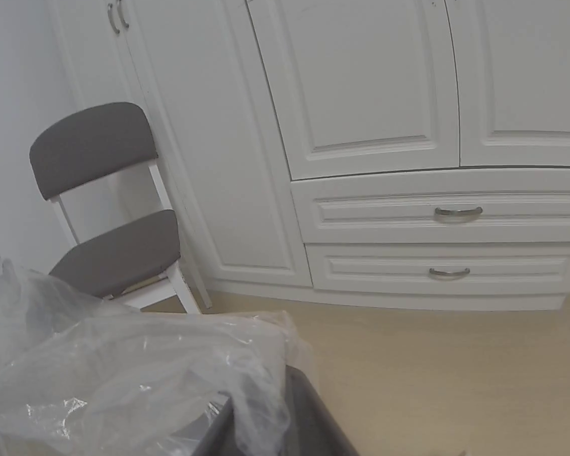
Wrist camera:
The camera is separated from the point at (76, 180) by 24.3 inches.
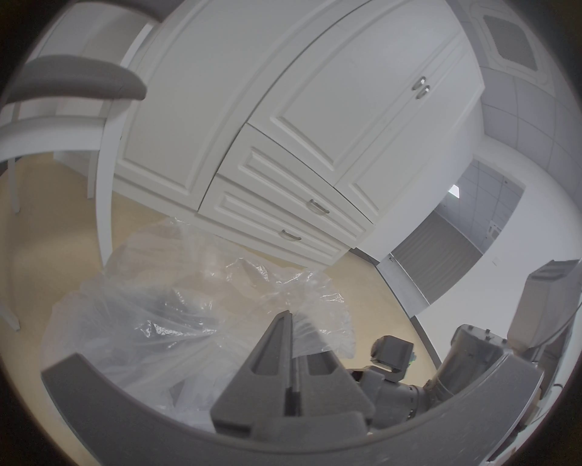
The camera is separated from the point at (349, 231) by 30.6 inches.
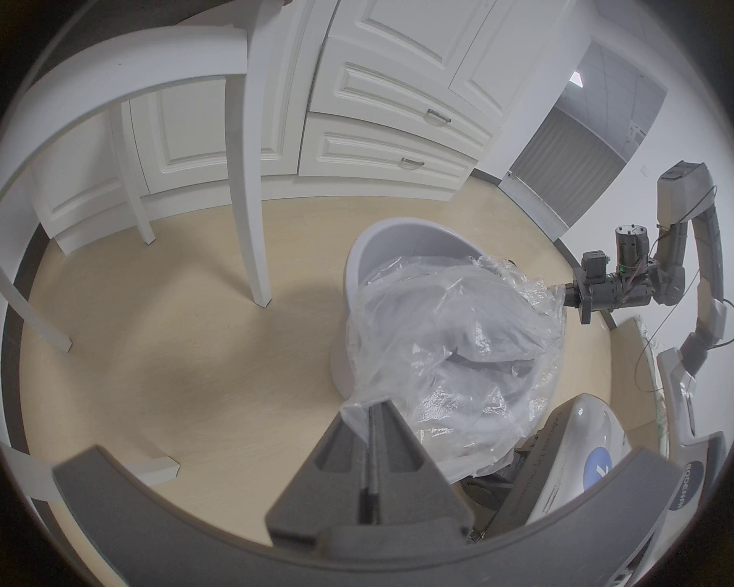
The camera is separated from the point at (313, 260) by 17.8 inches.
